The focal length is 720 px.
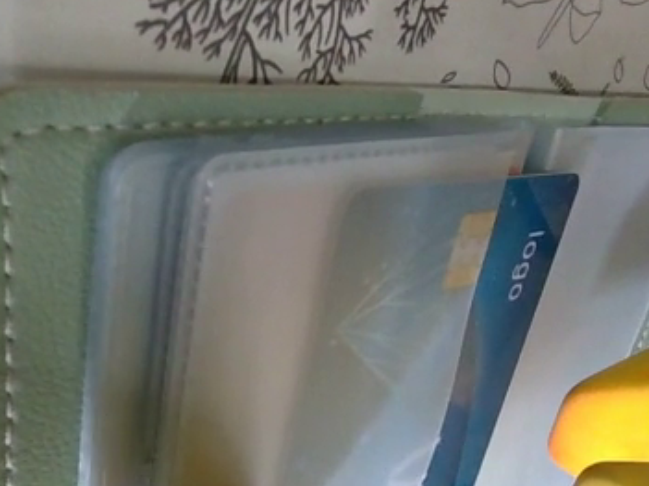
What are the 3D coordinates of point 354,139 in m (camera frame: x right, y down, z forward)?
(0.003, -0.012, 0.084)

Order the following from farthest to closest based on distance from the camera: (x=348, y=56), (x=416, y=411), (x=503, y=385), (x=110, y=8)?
(x=503, y=385) → (x=416, y=411) → (x=348, y=56) → (x=110, y=8)

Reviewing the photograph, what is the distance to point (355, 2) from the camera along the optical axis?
86 mm

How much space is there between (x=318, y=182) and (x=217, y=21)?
2.0 centimetres

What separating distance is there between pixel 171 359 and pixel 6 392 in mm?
17

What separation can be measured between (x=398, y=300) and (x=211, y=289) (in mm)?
31

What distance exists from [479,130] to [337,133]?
0.086 feet

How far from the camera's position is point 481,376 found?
0.121 metres

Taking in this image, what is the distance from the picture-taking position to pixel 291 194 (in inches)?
3.02

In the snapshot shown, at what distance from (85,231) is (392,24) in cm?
4.6

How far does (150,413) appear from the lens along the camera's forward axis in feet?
0.255

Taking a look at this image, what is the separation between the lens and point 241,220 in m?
0.073

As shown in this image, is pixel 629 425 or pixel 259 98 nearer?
pixel 259 98

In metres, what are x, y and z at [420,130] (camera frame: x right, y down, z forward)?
(0.012, -0.014, 0.094)

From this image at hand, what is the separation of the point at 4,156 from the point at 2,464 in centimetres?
3.3

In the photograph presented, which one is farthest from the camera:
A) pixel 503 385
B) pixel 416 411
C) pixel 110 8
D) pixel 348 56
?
pixel 503 385

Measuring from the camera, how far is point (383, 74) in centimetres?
9.3

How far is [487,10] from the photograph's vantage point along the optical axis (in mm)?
103

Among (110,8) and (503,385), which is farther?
(503,385)

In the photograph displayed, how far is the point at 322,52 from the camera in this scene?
85 mm

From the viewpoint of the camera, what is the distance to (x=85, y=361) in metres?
0.073

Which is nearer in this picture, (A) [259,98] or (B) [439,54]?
(A) [259,98]

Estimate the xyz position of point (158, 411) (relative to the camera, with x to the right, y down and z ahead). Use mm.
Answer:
(-19, 19, 78)
